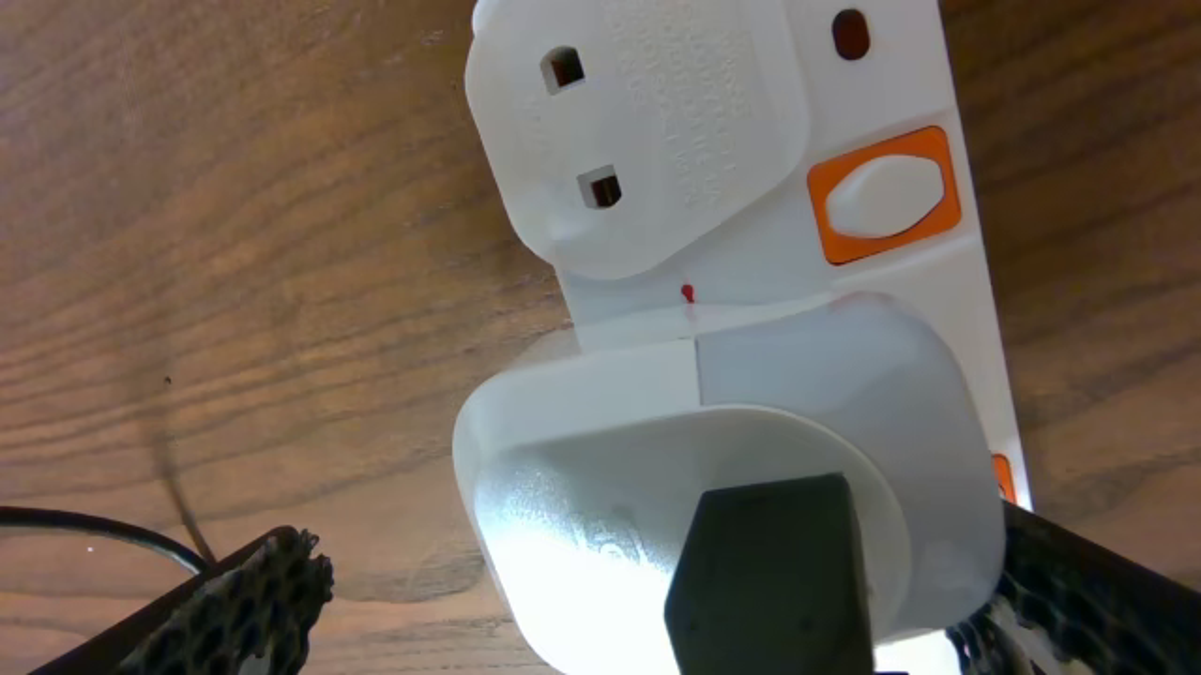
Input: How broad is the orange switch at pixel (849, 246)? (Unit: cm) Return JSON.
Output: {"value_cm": 2.1}
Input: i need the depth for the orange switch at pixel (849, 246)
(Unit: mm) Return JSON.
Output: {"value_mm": 91}
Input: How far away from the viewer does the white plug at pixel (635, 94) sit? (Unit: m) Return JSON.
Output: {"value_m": 0.090}
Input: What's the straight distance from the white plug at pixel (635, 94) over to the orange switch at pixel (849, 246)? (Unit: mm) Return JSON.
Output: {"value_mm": 39}
